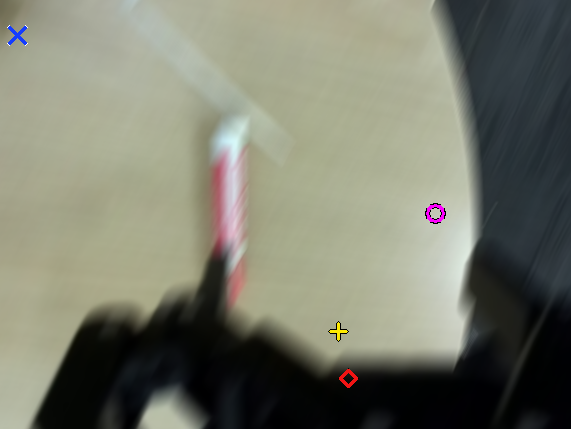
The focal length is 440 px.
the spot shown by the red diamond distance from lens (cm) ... 9.0
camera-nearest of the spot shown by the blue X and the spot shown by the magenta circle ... spot shown by the blue X
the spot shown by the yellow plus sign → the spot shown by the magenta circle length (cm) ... 11.6
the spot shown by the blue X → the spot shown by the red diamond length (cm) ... 26.8
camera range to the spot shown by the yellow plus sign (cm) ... 34.1
